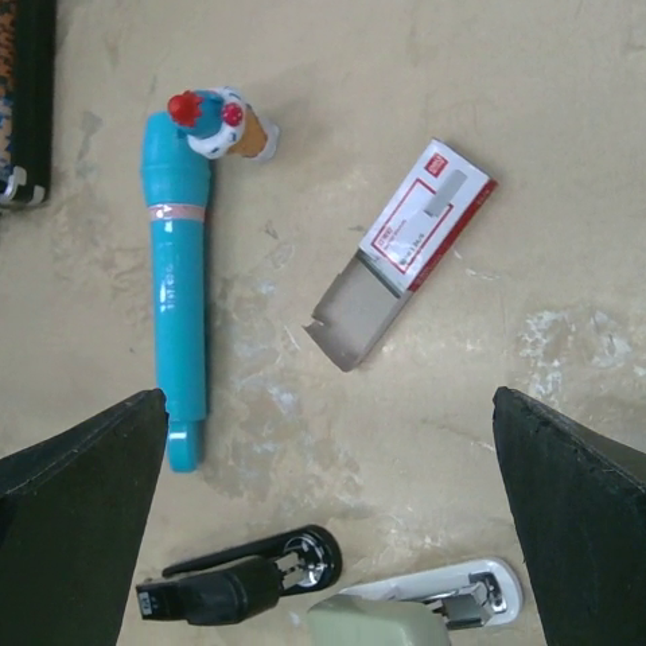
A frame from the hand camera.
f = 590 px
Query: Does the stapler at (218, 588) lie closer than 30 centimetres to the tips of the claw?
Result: Yes
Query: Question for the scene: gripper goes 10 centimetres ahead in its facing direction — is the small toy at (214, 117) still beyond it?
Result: Yes
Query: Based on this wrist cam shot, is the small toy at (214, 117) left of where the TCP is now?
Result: Yes
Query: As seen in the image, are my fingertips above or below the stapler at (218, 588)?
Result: Above
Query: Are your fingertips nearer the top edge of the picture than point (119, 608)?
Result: Yes
